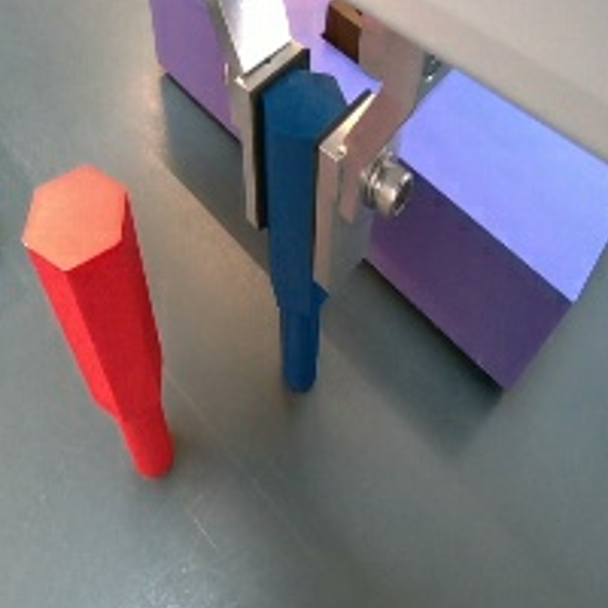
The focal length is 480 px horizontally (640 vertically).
Input: Estimate depth: the spot at pixel (31, 472). I need it in centimeters. Round it. Spell it out.
Output: Seventeen centimetres.
Input: Tell me the distance between the camera and the spot at pixel (199, 1). I need it in centimeters. Round it. Spell it out.
Output: Twenty-three centimetres.
Input: Camera distance of the spot at pixel (463, 408)? I need it in centimeters. Round it. Spell it out.
Output: Twenty centimetres.
Input: Straight-line distance, the spot at pixel (497, 186) to the spot at pixel (31, 472)? I need it in centimeters. Round it. Spell it out.
Output: Nineteen centimetres.
Input: Does the spot at pixel (478, 171) sit beyond the 40 centimetres mark from the camera? True or false?
Output: False.
